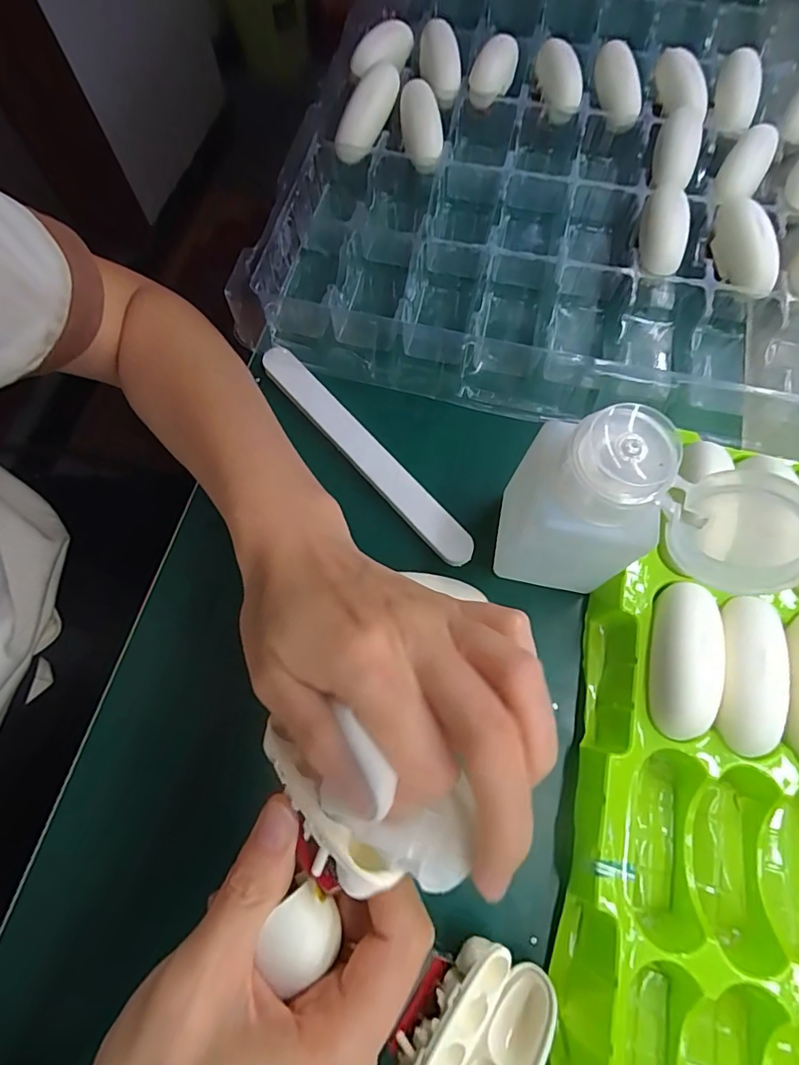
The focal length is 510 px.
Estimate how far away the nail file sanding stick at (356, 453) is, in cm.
28.8
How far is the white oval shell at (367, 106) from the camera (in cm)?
34.8
